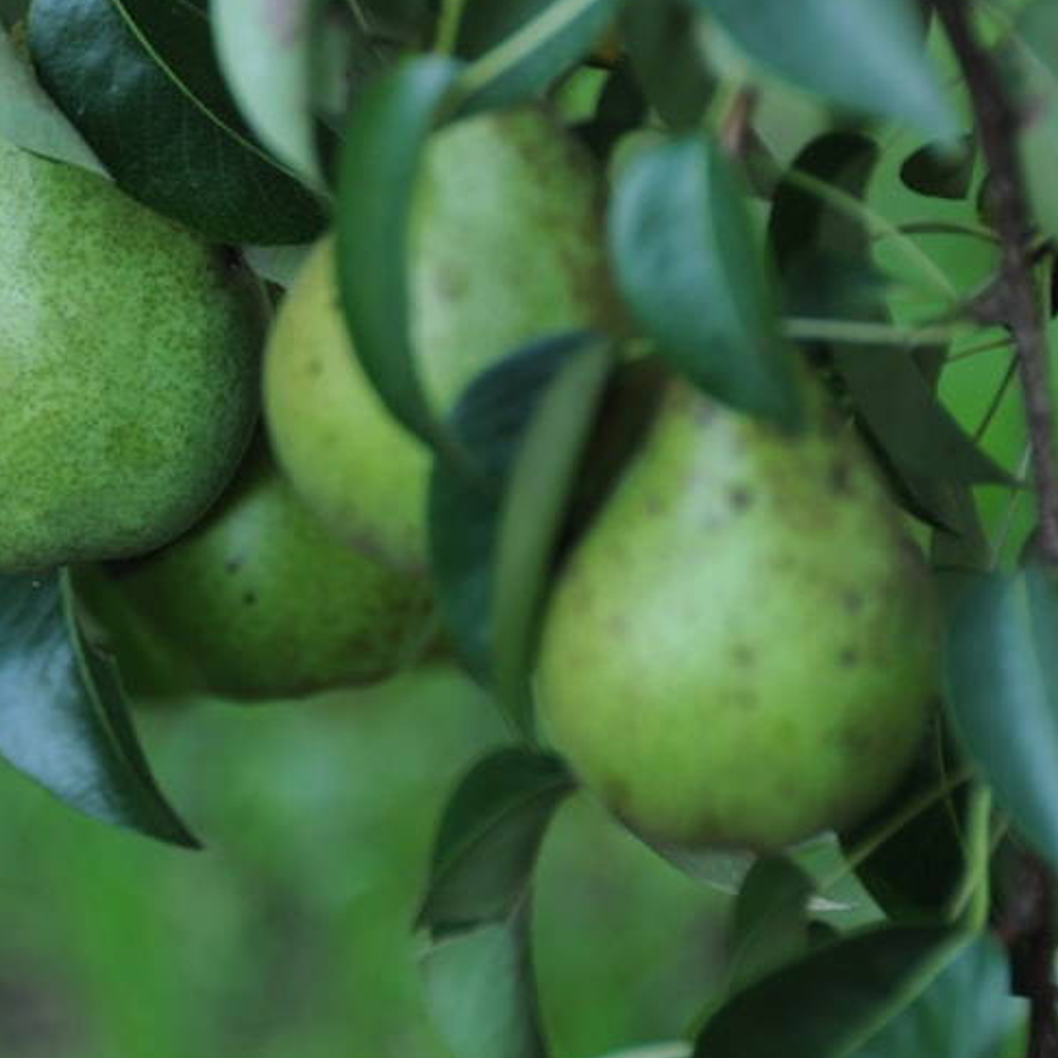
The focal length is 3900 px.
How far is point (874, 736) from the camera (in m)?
0.58
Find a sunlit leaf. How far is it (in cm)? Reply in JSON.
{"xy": [53, 702], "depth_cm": 76.9}
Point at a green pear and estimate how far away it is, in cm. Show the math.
Position in the image: (741, 634)
Endpoints: (715, 847), (763, 421)
Size in the image = √((763 − 715)² + (847 − 421)²) = 429 px
Physical size ≈ 6.4 cm
Distance from the camera = focal length × physical size / size in the image = 3900 × 6.4 / 429 = 58.2 cm
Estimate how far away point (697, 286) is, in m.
0.56
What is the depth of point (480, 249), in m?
0.59
